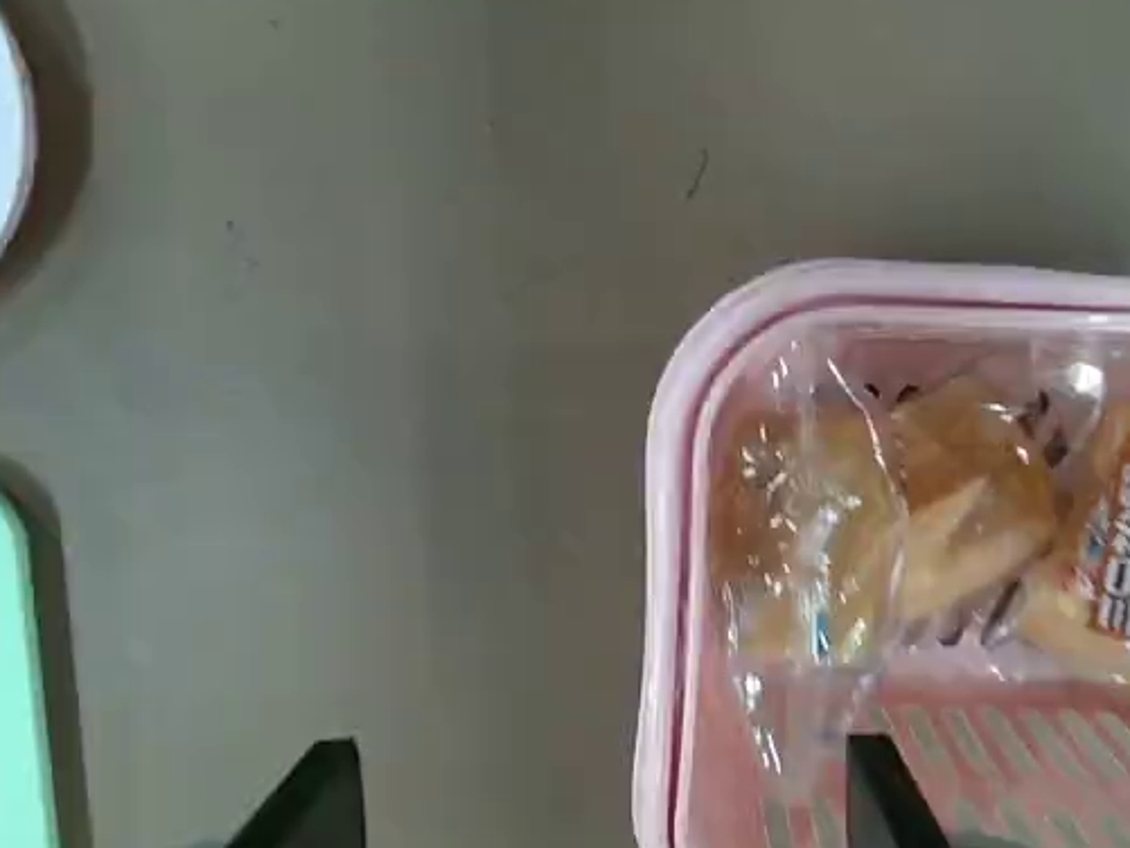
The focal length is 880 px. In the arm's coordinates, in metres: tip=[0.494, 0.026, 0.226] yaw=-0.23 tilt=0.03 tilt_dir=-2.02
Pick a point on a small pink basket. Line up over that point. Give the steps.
Small pink basket: pixel (1074, 776)
Where the gripper would land: (644, 494)
Gap right in the image ≈ 0.161 m
Gap up in the image ≈ -0.097 m
Image right, in the arm's axes = (cos(yaw), sin(yaw)) = (cos(-0.23), sin(-0.23)) = (0.974, -0.228)
Image up, in the arm's axes = (-sin(yaw), cos(yaw)) = (0.228, 0.974)
Move = gap right × image right + gap up × image up = 0.161 × (0.974, -0.228) + (-0.097) × (0.228, 0.974) = (0.135, -0.131) m
Target = tip + move = (0.494, 0.026) + (0.135, -0.131) = (0.629, -0.105) m
Length of the move = √(0.135² + (-0.131)²) = 0.188 m
Lined up before the move (within 0.02 m)? 0.188 ≥ 0.02, so no
